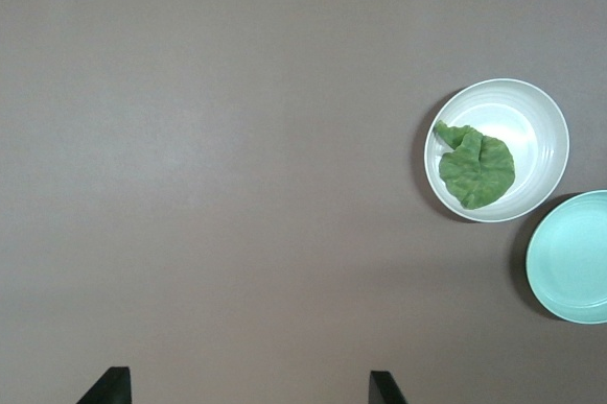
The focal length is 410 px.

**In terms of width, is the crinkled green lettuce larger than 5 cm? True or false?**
True.

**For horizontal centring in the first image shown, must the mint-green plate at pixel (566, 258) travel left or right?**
Left.

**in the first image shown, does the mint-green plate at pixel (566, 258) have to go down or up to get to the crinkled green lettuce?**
Up.

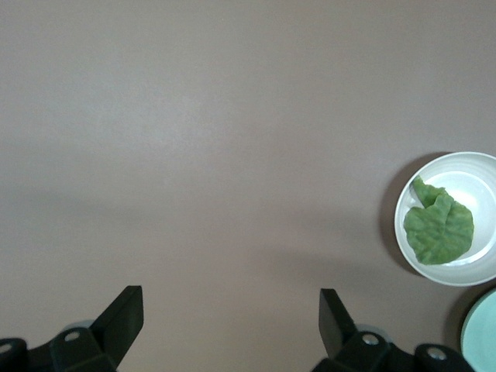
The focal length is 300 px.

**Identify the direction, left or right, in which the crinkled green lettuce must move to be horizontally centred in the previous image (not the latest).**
Left.

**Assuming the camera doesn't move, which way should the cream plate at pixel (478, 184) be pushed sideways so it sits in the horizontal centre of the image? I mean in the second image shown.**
Left.

